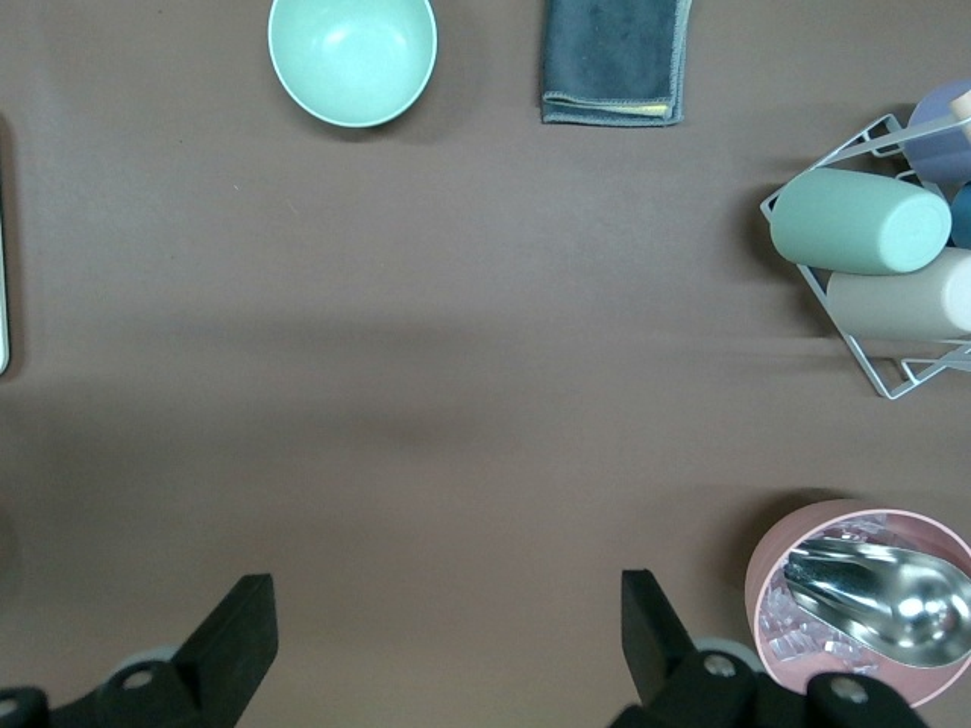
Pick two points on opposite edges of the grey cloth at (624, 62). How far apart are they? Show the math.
Physical size ≈ 11.9 cm
Edges: (543, 62), (683, 62)
Apparent size = 683 − 543 = 140 px
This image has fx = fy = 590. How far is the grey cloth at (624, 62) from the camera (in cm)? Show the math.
Depth = focal length × physical size ÷ apparent size = 590 × 11.9 ÷ 140 = 50.1 cm
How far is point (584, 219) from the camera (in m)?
0.535
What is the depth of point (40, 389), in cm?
57.5
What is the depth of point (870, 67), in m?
0.507
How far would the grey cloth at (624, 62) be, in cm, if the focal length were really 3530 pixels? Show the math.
Depth = focal length × physical size ÷ apparent size = 3530 × 11.9 ÷ 140 = 300.1 cm
